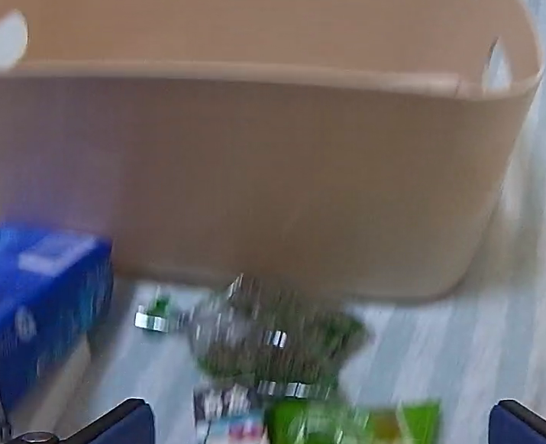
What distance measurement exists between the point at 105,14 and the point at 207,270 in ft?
0.75

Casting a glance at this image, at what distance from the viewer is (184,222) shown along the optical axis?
22.8 cm

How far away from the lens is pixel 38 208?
24.4 centimetres

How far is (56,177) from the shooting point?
22.5 cm

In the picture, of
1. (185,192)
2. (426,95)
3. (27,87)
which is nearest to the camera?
(426,95)

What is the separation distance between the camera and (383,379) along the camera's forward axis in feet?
0.71

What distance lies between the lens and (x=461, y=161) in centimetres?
18.7

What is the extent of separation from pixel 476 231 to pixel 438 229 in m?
0.02

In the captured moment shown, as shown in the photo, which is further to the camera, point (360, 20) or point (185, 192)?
point (360, 20)

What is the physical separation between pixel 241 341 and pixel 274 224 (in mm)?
46

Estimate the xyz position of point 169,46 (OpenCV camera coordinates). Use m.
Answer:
(-0.074, -0.124, 0.385)

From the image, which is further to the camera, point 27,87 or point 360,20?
point 360,20

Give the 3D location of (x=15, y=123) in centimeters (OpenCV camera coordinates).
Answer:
(-10.1, -4.0, 20.6)

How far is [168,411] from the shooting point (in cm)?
21.3

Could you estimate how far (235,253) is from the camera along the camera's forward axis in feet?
0.77

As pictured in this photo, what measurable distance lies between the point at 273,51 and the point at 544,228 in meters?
0.21

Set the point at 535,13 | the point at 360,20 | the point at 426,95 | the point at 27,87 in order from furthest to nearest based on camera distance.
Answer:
1. the point at 535,13
2. the point at 360,20
3. the point at 27,87
4. the point at 426,95

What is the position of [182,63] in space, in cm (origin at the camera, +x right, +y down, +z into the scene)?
(-6.5, -11.2, 39.0)

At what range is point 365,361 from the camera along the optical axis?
0.22m

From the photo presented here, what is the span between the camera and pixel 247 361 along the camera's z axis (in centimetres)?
20.5

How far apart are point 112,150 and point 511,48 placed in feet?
0.60

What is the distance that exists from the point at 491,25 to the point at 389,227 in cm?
15.2

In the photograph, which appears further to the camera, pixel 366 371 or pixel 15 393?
pixel 366 371
